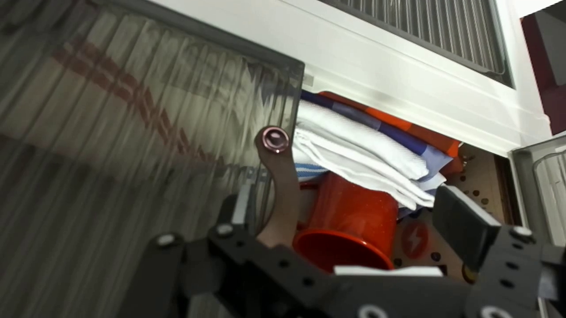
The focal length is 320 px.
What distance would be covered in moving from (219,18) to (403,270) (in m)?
0.178

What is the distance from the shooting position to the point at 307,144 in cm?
25.4

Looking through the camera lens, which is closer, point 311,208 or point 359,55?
point 359,55

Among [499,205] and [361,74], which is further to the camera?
[499,205]

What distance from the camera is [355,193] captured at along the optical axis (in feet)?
0.910

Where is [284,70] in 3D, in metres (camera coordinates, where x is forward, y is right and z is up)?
(0.214, 0.001, 0.059)

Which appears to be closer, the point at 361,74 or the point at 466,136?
the point at 361,74

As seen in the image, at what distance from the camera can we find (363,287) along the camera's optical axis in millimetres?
83

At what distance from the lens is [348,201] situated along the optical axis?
27.4 cm

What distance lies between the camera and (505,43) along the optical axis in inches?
12.10

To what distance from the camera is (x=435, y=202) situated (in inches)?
6.34

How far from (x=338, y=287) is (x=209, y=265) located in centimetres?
5.1

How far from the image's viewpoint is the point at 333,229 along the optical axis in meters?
0.257

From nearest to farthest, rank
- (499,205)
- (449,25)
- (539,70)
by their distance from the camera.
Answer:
(499,205), (449,25), (539,70)

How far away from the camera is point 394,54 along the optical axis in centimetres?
24.2

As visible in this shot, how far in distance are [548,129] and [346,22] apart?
0.198 metres

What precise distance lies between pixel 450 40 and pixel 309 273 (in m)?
0.269

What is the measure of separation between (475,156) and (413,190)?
7.7cm

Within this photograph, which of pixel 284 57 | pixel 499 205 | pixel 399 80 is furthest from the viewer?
pixel 499 205

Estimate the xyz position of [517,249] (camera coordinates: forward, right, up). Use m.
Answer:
(0.100, 0.072, -0.028)

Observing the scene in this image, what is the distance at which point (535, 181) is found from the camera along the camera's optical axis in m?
0.240

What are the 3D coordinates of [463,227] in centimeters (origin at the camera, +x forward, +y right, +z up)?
(13.6, 7.6, -2.9)

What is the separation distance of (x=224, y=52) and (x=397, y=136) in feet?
0.488
